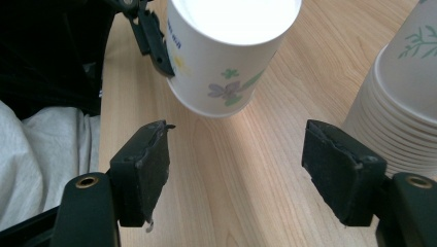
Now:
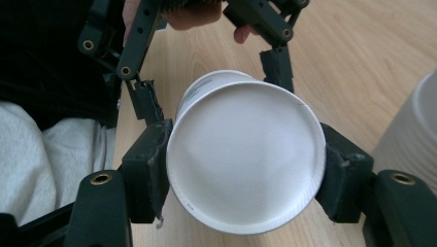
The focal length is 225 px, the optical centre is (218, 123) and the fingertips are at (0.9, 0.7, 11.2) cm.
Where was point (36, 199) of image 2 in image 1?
[23, 185]
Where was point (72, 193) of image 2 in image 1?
[60, 180]
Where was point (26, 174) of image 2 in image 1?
[6, 161]
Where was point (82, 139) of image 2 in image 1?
[65, 126]
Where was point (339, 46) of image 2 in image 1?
[315, 26]
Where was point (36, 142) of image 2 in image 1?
[15, 131]
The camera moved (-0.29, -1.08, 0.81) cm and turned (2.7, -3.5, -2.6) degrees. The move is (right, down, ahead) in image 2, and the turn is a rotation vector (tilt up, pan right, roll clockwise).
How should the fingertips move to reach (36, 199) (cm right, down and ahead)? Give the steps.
Same point in image 1: (23, 185)
Lens distortion: small
With the camera's turn undone = (23, 185) rotated by (-2.7, 3.5, 2.6) degrees = (41, 185)
Shift in y = 185 − 199 = -14 px
Pixels from centre = 185 − 123 = 62 px
Depth = (focal length × move down − pixels from centre × move ahead) ÷ shift = (225 × (-1.08) − 62 × 0.81) ÷ (-14) = (-243 − 50.22) ÷ (-14) = -293.22 ÷ (-14) = 20.9 cm
Right of the camera ≈ -17.1 cm
Down from the camera ≈ 7.2 cm
Offset = (right, down, depth) − fingertips = (-17.1, 7.2, 20.9) − (0.9, 0.7, 11.2) = (-18.0, 6.5, 9.7) cm
Between the fingers? no
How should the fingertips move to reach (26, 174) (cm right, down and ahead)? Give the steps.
Same point in image 1: (6, 161)
Lens distortion: small
With the camera's turn undone = (6, 161) rotated by (-2.7, 3.5, 2.6) degrees = (27, 161)
Shift in y = 161 − 174 = -13 px
Pixels from centre = 161 − 123 = 38 px
Depth = (focal length × move down − pixels from centre × move ahead) ÷ shift = (225 × (-1.08) − 38 × 0.81) ÷ (-13) = (-243 − 30.78) ÷ (-13) = -273.78 ÷ (-13) = 21.1 cm
Right of the camera ≈ -18.2 cm
Down from the camera ≈ 4.9 cm
Offset = (right, down, depth) − fingertips = (-18.2, 4.9, 21.1) − (0.9, 0.7, 11.2) = (-19.1, 4.2, 9.9) cm
Between the fingers? no
